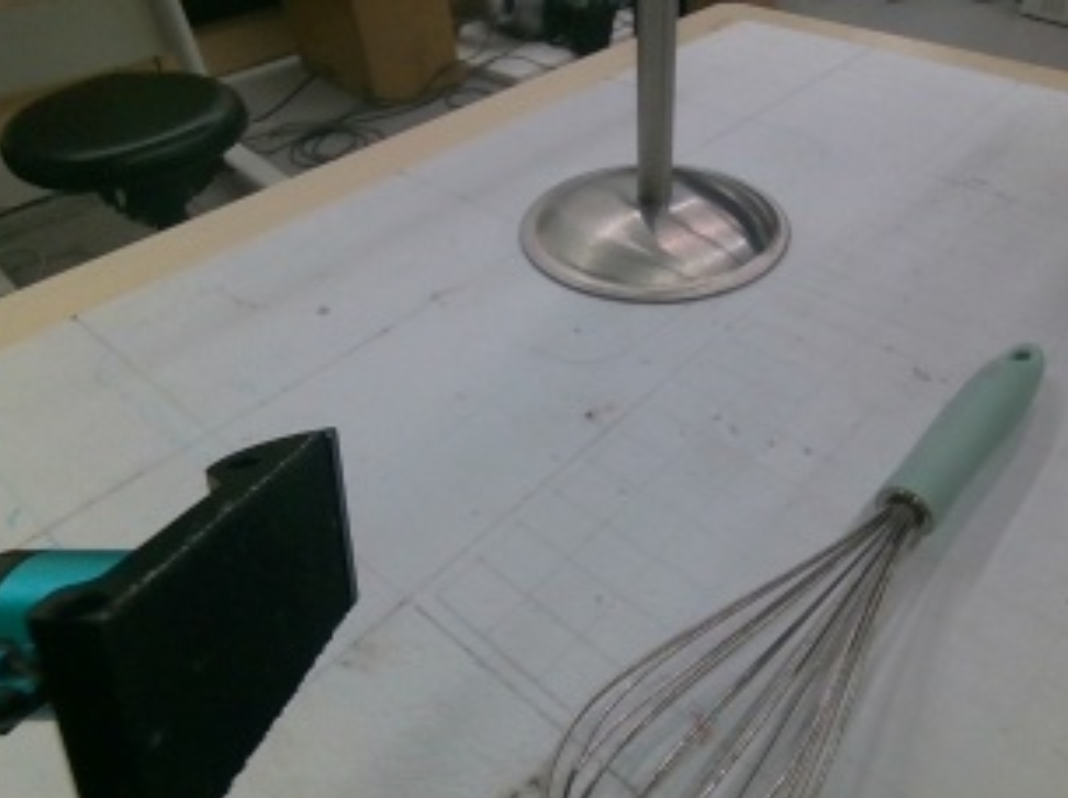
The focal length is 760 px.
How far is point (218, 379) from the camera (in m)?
0.338
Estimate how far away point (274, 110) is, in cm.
218.6
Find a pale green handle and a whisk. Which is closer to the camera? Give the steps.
Pale green handle: pixel (985, 411), depth: about 28.5 cm
Whisk: pixel (695, 747), depth: about 21.8 cm
Compare the depths: 21.8 < 28.5
Answer: whisk
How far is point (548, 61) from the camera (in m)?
2.299
